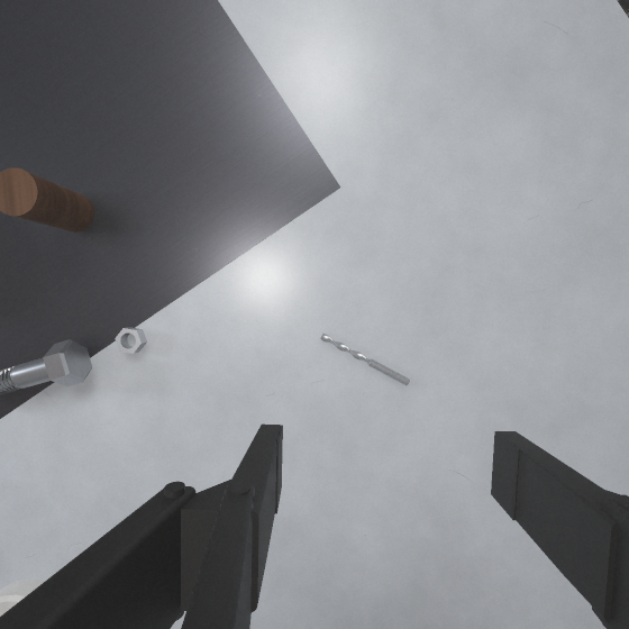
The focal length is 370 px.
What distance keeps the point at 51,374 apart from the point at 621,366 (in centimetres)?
44.4

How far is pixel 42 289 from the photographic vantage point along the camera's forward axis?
1.026ft

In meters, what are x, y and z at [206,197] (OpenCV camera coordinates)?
(-0.089, -0.096, 0.304)

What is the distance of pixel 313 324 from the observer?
0.304 meters

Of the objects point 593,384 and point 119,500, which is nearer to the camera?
point 593,384

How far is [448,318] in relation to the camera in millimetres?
300

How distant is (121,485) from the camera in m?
0.317

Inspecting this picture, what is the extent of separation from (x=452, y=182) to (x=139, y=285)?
0.877ft

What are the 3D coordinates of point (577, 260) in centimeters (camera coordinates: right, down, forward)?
(20.8, -4.3, 29.3)

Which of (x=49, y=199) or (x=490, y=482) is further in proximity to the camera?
(x=490, y=482)

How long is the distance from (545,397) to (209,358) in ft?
0.901

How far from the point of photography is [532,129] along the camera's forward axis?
0.291 metres

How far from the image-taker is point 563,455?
11.80 inches

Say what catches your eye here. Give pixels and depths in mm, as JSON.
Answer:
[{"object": "bolt", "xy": [54, 366], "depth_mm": 283}, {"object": "nut", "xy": [125, 344], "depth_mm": 306}, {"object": "cylinder", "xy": [43, 201], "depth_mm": 255}]

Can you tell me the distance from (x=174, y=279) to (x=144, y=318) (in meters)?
0.042

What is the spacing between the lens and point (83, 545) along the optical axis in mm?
321

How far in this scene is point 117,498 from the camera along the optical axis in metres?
0.318
